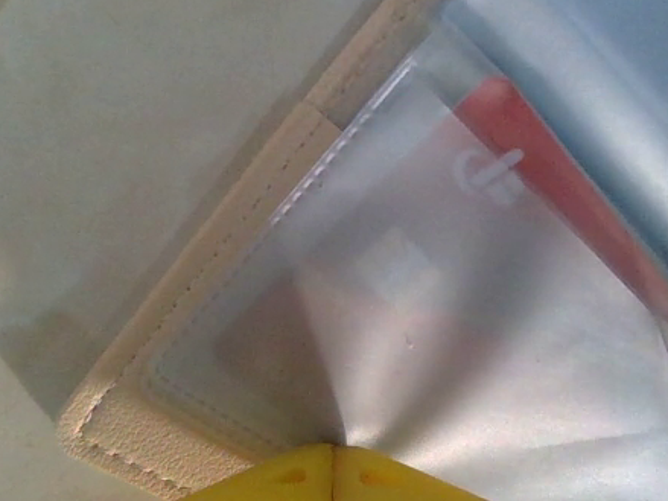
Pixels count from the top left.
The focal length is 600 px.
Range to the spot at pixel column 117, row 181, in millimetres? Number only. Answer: 76
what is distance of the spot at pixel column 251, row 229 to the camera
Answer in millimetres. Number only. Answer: 81
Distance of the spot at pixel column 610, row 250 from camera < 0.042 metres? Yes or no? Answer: No.
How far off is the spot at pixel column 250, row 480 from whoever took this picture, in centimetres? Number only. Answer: 7.8
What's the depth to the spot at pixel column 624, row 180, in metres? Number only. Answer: 0.087
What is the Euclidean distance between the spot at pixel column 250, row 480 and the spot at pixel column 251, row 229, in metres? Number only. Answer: 0.033
